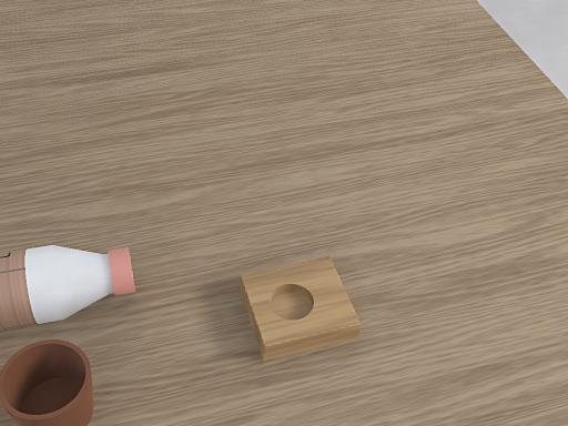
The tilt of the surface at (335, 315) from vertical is 90 deg.
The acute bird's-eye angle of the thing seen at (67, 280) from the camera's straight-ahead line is 72 deg.
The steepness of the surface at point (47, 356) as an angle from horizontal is 84 deg.
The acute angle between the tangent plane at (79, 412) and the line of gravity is 6 deg.
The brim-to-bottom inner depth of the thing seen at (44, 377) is 3.3cm.
